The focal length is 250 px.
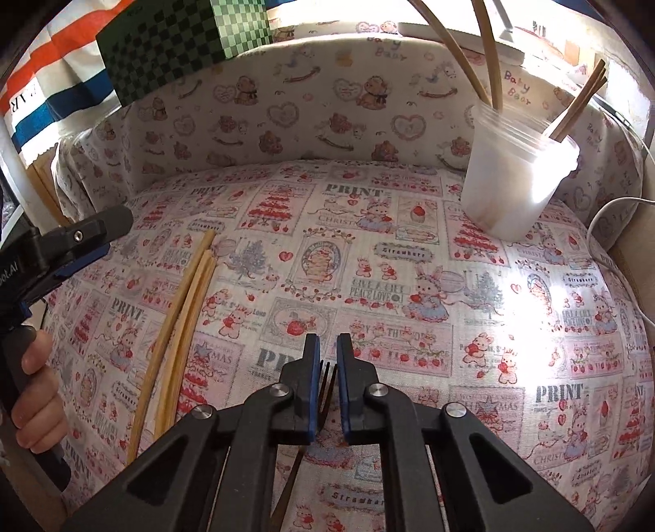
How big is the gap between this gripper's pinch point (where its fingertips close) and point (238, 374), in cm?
5.8

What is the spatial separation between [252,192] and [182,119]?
150mm

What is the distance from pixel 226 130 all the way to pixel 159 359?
252 mm

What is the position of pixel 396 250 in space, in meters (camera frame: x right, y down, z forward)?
(0.051, -0.019, 0.181)

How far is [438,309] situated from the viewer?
0.149 m

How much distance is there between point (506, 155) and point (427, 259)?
0.099 m

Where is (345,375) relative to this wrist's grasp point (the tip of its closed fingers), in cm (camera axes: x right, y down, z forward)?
(0.6, 0.0, -4.2)

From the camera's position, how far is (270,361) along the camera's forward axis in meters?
0.138

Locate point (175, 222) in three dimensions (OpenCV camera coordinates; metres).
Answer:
(-0.165, -0.058, 0.232)

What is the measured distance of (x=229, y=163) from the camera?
0.939ft

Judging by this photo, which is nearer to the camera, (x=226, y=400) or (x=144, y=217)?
(x=226, y=400)

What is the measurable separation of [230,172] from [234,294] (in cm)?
18.6

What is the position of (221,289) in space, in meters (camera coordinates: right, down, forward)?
(-0.077, 0.010, 0.170)

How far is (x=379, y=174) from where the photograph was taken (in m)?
0.238

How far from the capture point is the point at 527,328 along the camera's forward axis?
128mm

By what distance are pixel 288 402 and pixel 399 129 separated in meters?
0.255

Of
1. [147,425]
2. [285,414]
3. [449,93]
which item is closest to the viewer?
[285,414]

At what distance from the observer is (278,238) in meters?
0.195

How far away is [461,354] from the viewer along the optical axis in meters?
0.128

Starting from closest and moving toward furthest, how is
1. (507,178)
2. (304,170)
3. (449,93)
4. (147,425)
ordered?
(147,425), (507,178), (449,93), (304,170)

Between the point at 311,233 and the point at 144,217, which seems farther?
the point at 144,217

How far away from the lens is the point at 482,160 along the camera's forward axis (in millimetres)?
151

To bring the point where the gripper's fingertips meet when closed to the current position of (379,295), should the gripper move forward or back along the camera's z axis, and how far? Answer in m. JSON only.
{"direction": "forward", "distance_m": 0.031}

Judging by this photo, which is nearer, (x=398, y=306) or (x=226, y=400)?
(x=226, y=400)

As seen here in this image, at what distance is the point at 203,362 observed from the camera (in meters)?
0.139

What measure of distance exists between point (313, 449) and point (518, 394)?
0.403 ft

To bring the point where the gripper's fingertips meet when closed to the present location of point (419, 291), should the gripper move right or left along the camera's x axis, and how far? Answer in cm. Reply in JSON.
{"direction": "right", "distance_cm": 6.0}
